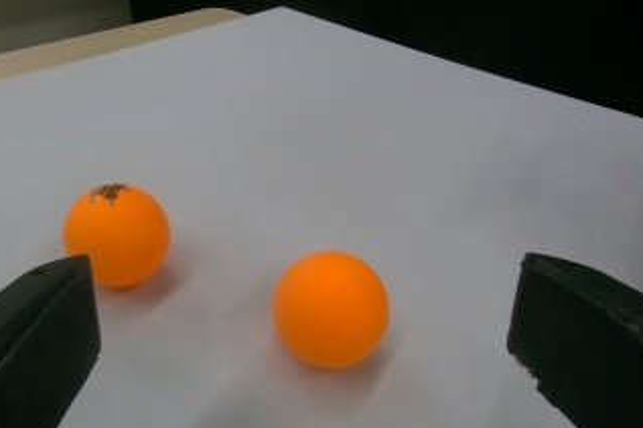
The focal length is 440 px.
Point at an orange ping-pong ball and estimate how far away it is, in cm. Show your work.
Position in the image: (331, 305)
Edge pixels: (331, 252), (331, 368)
Span in the image = 368 - 252 = 116 px
Real span ≈ 3.8 cm
Distance from the camera = focal length · real span / span in the image = 440 · 3.8 / 116 = 14.4 cm
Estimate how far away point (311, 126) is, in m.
0.29
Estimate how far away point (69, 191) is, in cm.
22.3
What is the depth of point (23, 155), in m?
0.24
